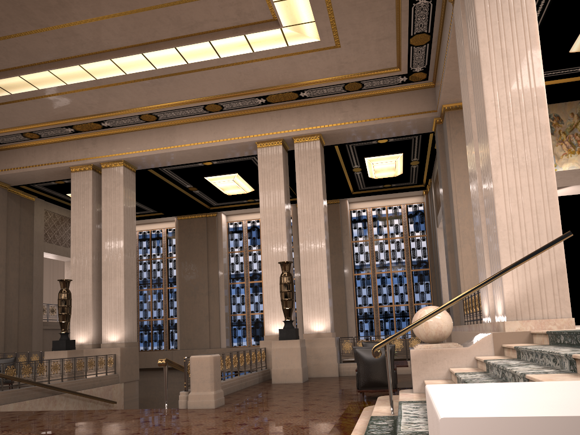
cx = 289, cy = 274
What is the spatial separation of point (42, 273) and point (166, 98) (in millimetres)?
8638

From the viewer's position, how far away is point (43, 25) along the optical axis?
393 inches

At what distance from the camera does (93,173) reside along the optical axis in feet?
48.6

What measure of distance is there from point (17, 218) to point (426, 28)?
13.9 metres

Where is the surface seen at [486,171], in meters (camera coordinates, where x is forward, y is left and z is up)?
(6.35, -2.50, 1.32)

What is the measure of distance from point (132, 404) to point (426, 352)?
10481 millimetres

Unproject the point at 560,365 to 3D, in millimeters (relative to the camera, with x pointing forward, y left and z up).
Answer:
(3703, -2007, -674)

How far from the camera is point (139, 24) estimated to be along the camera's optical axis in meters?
10.1

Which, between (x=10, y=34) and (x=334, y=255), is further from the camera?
(x=334, y=255)

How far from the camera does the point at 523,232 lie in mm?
5866

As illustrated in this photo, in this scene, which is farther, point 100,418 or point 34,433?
point 100,418

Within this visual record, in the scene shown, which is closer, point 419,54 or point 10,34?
point 10,34

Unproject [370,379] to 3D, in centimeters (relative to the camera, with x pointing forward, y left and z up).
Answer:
(755, -121, -158)

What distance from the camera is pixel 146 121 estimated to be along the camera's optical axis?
46.1 ft

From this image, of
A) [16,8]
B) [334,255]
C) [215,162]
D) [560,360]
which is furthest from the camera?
[334,255]

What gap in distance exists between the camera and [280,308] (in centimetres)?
1304

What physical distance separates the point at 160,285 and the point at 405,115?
1341 cm

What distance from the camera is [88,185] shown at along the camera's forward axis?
1470cm

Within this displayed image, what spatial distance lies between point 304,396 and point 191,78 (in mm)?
8062

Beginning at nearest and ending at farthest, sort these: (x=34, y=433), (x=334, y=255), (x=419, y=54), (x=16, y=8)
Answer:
(x=34, y=433) < (x=16, y=8) < (x=419, y=54) < (x=334, y=255)

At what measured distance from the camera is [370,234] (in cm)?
2010

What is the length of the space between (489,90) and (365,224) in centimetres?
1409

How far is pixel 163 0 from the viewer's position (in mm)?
9428
